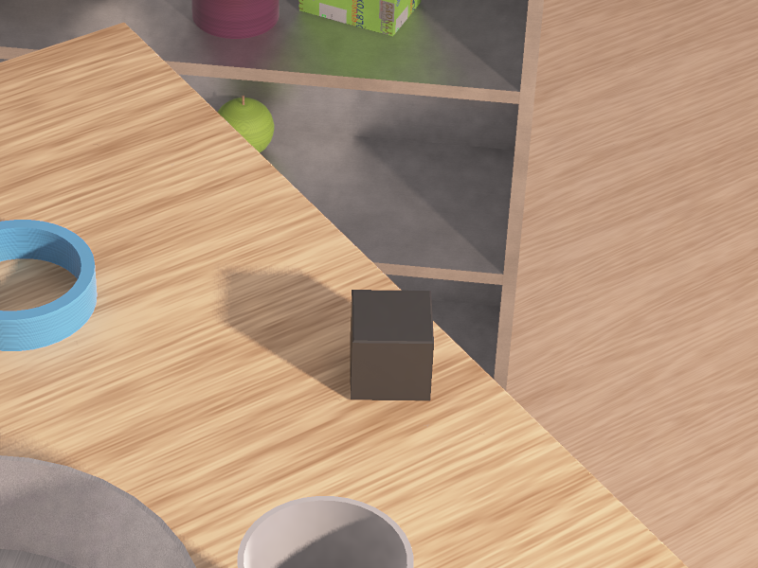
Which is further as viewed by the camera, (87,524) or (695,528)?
(695,528)

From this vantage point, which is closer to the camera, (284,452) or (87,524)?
(87,524)

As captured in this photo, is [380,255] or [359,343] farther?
[380,255]

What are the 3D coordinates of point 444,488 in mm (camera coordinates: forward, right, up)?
(1156, 36, -110)

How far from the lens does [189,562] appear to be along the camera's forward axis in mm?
1049

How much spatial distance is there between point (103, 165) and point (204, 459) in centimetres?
27.5

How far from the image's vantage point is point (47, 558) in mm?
1103

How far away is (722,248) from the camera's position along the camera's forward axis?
247.3 centimetres

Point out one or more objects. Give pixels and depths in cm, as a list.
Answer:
- block (391,345): 117.9 cm

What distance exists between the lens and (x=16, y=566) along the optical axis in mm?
1098

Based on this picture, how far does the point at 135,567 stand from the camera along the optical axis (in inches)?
42.43

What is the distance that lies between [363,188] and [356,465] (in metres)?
1.016

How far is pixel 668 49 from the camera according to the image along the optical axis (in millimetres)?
2784

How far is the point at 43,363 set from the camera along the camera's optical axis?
1221mm

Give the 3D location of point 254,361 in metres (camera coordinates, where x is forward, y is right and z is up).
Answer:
(1.229, -0.072, -0.044)

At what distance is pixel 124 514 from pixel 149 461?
8.5 centimetres

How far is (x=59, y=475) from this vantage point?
1.095 m

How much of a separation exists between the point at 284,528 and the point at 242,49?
3.313 feet
